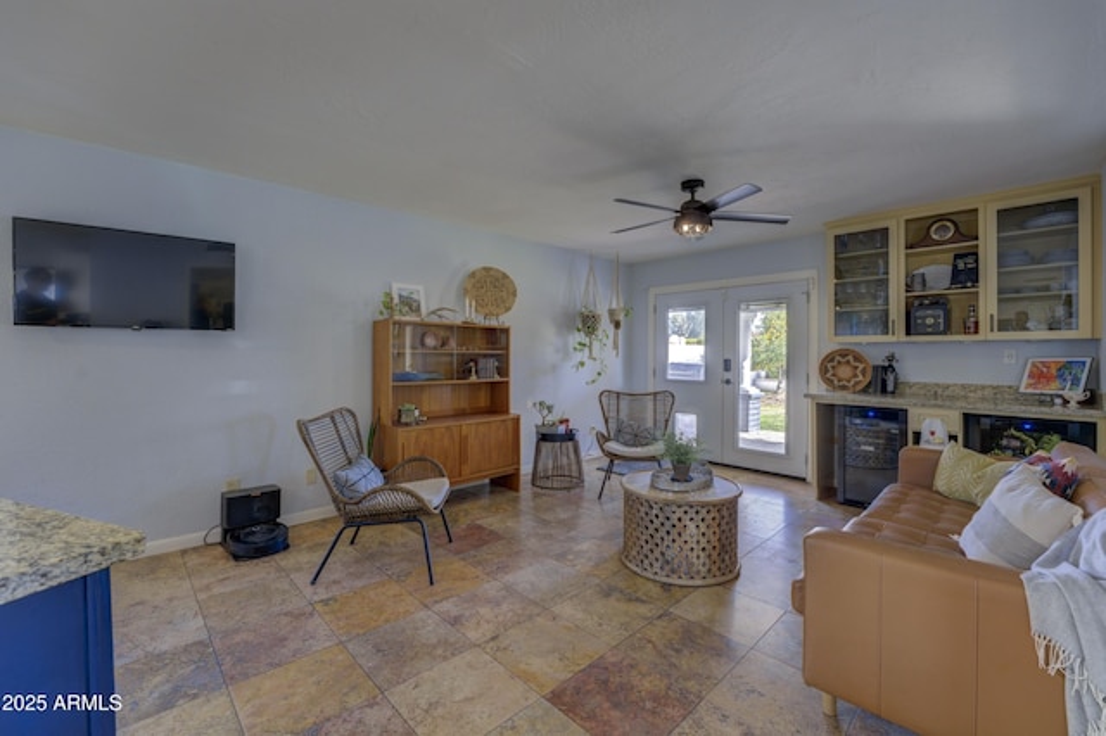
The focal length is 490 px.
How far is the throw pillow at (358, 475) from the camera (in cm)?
290.2
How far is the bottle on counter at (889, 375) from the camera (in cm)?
428.1
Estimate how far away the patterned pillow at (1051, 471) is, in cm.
193.4
